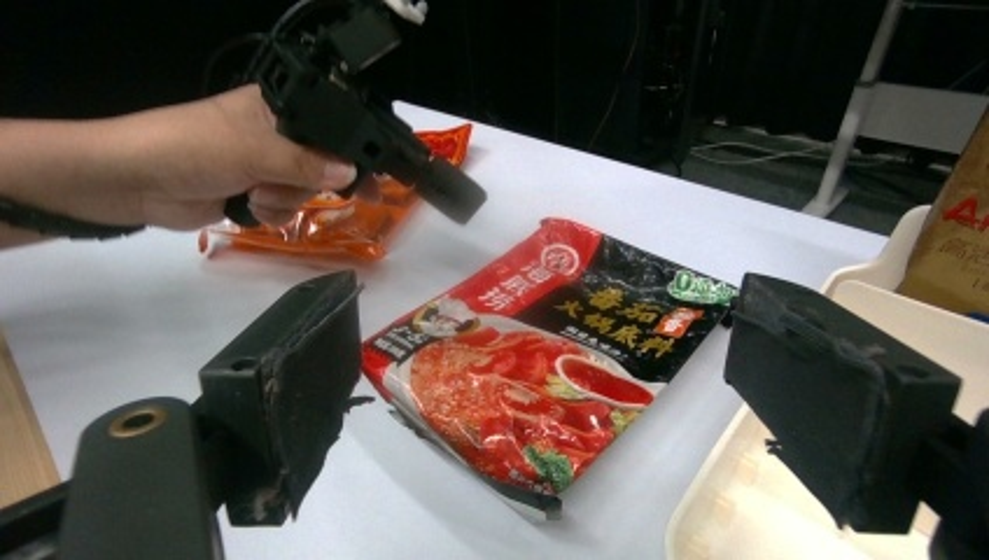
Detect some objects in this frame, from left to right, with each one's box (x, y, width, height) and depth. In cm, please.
orange plastic packet: [198, 124, 273, 137], 41.7 cm
red black food packet: [362, 219, 375, 299], 26.2 cm
white plastic tray: [667, 205, 322, 355], 22.6 cm
brown cardboard box: [898, 112, 91, 203], 23.3 cm

